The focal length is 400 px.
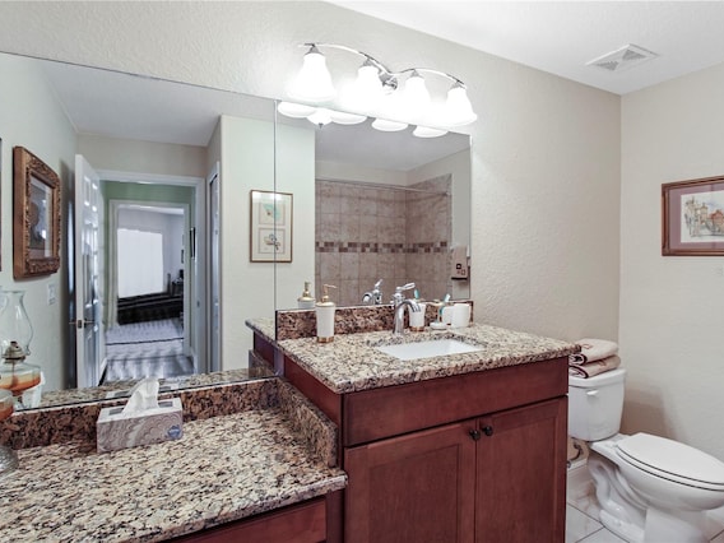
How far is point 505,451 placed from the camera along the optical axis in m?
1.33

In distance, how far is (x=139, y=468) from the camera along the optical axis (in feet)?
3.23

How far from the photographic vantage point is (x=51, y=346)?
1200 mm

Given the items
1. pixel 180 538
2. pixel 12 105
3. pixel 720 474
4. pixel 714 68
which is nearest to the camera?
pixel 180 538

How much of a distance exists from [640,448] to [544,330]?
26.6 inches

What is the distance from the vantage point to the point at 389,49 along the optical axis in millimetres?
1739

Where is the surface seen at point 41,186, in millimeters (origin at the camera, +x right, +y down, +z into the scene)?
(-960, -254, 1164)

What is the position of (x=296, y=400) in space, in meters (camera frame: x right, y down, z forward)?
(-0.21, 0.41, 1.24)

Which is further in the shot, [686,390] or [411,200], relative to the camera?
[686,390]

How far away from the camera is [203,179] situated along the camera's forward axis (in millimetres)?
1385

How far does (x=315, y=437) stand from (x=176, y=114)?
1.15m

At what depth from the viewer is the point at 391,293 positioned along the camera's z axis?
1.78 meters

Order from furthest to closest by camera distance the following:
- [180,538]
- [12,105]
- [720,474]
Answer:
[720,474] → [12,105] → [180,538]

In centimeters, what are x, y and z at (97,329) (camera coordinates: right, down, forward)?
(-87, 19, 129)

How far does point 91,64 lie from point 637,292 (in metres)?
2.95

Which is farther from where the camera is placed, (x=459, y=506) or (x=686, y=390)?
(x=686, y=390)

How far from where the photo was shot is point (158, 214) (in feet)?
4.38

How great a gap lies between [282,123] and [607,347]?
1997mm

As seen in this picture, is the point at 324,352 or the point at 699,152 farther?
the point at 699,152

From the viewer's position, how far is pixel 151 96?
1.31 meters

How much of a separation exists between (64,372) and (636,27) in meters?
2.65

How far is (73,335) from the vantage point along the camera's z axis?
4.09 feet

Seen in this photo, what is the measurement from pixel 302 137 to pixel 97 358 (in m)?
1.08
